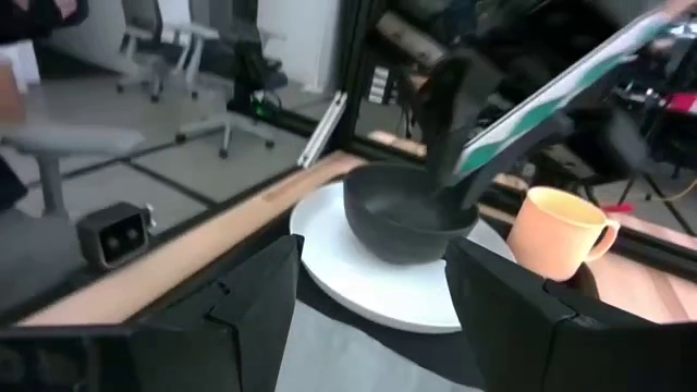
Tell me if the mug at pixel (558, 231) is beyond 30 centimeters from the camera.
yes
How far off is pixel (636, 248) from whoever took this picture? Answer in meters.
roughly 0.509 meters
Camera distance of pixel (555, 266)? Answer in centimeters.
roughly 39.8 centimeters
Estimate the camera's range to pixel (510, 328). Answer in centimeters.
roughly 7.3 centimeters
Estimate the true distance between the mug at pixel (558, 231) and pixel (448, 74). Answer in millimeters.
roughly 278 millimeters
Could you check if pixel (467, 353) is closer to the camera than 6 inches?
no
